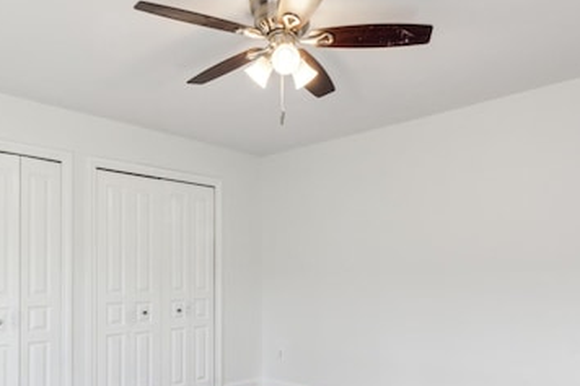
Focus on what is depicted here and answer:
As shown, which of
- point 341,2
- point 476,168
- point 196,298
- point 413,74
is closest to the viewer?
point 341,2

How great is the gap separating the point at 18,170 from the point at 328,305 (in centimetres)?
301

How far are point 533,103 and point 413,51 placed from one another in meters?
1.28

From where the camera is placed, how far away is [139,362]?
420 cm

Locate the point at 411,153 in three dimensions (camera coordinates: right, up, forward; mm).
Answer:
(1063, 322, 4347)

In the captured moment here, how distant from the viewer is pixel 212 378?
15.7ft

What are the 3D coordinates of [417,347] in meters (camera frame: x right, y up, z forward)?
(1.11, -1.35, 4.06)

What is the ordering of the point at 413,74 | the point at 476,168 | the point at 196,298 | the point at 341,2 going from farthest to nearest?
the point at 196,298
the point at 476,168
the point at 413,74
the point at 341,2

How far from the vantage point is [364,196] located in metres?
4.64

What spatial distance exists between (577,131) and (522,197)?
57 cm

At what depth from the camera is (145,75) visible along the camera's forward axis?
10.9ft

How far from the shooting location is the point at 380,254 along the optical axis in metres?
4.44

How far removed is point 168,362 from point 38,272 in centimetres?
150

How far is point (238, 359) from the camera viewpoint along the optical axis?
16.6ft

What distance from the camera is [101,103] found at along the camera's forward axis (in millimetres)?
3871

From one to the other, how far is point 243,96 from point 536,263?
250 cm

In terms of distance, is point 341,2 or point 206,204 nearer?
point 341,2

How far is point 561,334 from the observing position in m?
3.37

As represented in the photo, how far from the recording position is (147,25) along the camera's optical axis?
2.68 m

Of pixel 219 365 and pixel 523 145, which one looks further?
pixel 219 365

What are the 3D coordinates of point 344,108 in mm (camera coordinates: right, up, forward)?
(433, 660, 4005)

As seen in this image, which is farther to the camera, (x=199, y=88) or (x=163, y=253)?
(x=163, y=253)

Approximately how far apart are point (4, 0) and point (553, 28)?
9.37 feet
